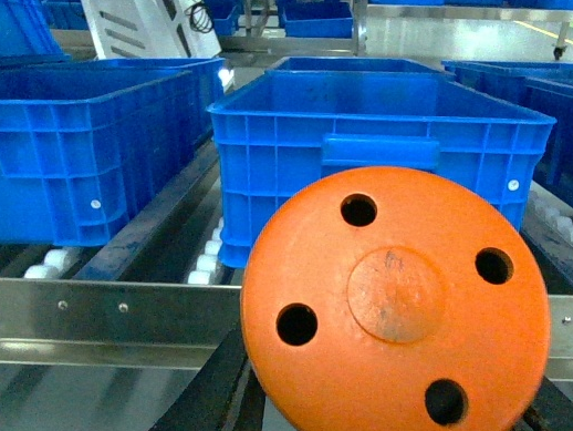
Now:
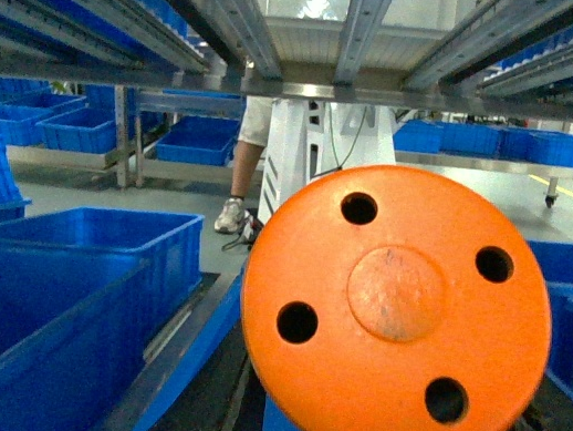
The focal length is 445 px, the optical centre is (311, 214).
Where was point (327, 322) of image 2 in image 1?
moved
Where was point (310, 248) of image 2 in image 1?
moved
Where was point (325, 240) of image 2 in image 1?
moved
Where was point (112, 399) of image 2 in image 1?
[179, 167]
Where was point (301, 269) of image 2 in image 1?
moved
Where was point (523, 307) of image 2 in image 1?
on the gripper
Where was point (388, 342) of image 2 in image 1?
moved
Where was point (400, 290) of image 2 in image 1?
moved
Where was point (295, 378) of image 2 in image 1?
moved
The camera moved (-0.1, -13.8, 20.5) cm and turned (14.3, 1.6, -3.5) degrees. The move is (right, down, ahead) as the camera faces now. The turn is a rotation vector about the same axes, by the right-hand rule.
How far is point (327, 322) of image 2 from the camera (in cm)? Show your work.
Same point in image 1: it moved, so can't triangulate
Depth by eye ≈ 6.6 cm
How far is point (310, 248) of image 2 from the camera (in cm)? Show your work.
Same point in image 1: it moved, so can't triangulate
Depth by eye ≈ 6.8 cm
